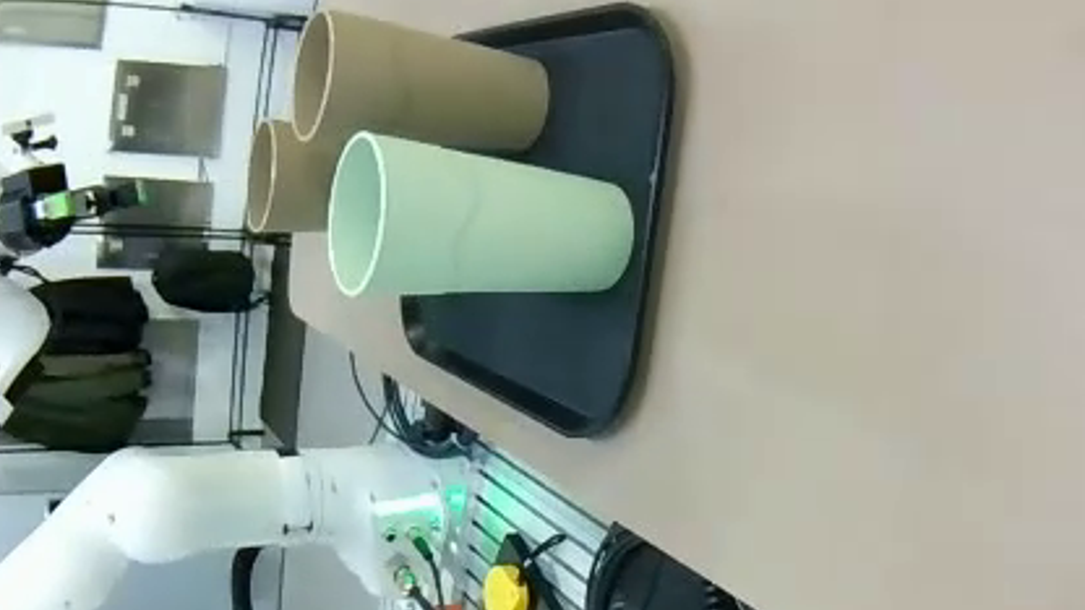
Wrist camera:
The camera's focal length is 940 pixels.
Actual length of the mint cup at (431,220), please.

0.173 metres

